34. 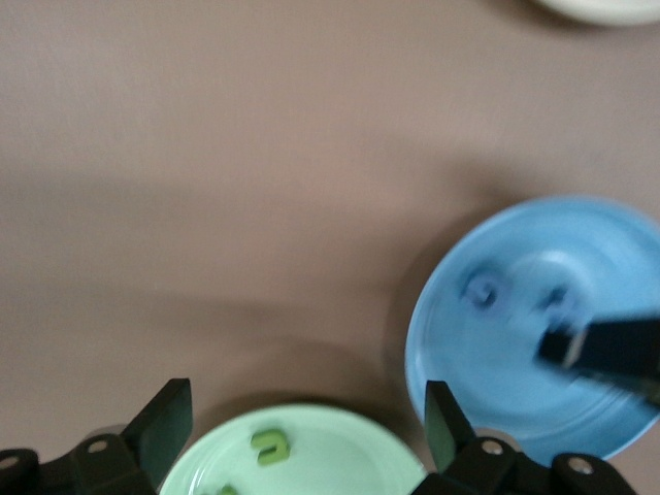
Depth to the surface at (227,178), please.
10.0 inches
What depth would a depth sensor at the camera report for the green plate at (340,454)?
11.6 inches
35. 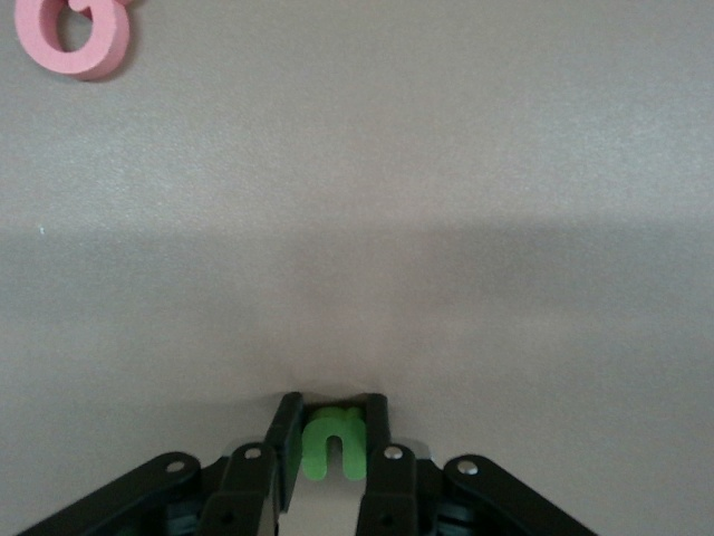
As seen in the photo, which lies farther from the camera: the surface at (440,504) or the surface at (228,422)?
the surface at (228,422)
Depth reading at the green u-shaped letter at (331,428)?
5.9 inches
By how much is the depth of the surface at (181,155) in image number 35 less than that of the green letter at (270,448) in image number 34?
5.5 inches
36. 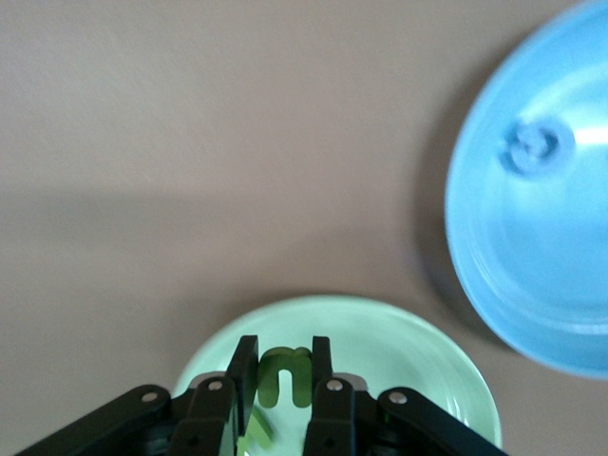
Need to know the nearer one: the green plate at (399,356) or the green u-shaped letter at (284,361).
the green u-shaped letter
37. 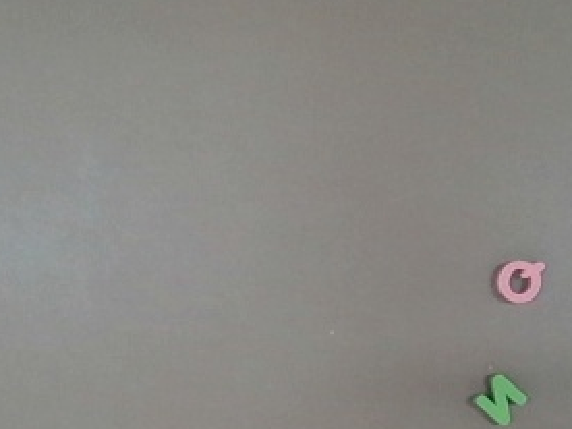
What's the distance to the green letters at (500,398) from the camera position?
23.9 inches
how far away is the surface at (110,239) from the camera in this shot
24.6 inches
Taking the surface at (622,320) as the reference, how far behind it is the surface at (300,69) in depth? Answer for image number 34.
1.9 inches
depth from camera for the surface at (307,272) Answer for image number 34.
10.6 inches
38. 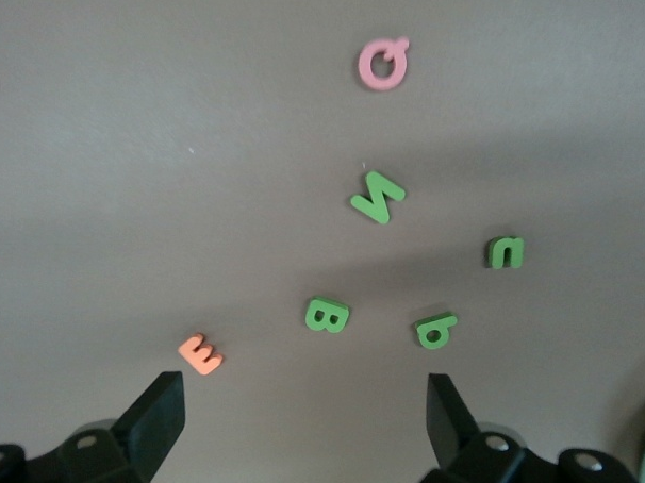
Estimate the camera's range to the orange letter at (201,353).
13.1 inches
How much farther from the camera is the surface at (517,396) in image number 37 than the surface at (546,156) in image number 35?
18.2 inches
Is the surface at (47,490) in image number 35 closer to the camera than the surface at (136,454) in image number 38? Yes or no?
no
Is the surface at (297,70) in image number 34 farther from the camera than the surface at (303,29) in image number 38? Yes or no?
no
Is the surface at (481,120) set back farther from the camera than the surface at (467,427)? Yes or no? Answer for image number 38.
yes
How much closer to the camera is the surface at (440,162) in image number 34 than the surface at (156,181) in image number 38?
1.9 inches
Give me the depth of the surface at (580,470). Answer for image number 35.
6.2 inches
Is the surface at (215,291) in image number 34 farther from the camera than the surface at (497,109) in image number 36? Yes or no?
yes
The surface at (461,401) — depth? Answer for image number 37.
24.1 inches
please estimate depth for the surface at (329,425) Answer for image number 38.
14.0 inches
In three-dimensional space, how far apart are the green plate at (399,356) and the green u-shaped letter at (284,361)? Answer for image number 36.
4.2 inches
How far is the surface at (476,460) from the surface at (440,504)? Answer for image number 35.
0.6 inches
